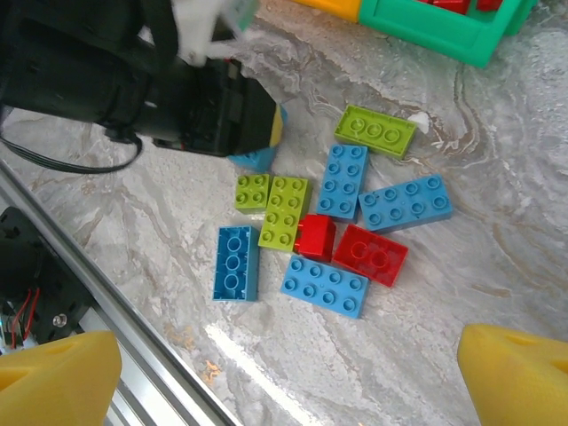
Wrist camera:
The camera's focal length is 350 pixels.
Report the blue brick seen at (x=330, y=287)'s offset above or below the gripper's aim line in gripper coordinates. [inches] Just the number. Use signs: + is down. +3.6
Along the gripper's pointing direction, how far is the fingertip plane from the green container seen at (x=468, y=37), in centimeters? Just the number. 22.8
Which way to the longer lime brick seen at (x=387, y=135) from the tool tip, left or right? right
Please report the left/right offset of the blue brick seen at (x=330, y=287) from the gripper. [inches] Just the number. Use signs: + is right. +1.3
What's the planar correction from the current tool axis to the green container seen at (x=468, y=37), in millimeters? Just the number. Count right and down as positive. +141, -82
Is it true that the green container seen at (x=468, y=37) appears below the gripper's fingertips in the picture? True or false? false
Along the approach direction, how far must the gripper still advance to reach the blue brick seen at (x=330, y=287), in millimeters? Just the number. 145
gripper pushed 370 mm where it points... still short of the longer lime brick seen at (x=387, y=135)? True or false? false
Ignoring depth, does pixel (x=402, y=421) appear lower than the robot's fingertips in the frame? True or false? true
